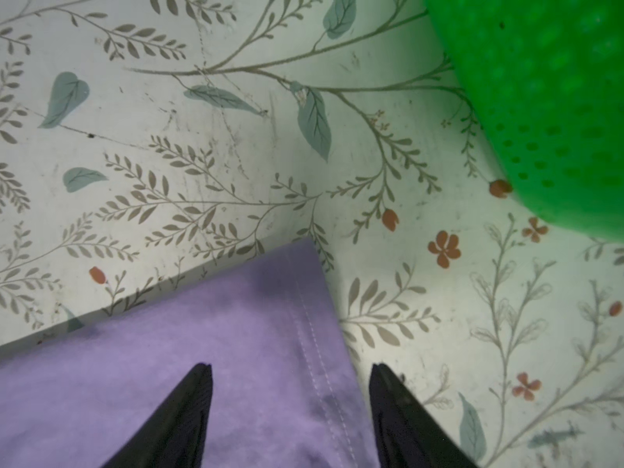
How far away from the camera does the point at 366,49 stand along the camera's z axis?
0.433 feet

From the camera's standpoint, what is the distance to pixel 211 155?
13.1 centimetres

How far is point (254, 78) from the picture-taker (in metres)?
0.13

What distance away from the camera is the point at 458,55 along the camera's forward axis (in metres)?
0.12

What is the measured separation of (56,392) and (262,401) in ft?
0.36

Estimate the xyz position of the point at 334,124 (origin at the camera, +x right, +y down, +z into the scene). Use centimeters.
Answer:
(1.1, -5.2, 13.3)

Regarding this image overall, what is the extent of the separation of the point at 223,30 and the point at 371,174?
101mm

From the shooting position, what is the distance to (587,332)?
0.478 feet

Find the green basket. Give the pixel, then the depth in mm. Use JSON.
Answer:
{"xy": [580, 101], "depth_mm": 81}

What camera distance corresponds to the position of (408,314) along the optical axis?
0.461 ft

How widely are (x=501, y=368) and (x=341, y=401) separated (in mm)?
84

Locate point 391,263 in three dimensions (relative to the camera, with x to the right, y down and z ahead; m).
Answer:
(0.040, 0.014, 0.139)

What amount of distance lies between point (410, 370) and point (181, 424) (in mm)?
115

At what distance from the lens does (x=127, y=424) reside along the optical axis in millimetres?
134

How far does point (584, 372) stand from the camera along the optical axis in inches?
5.79
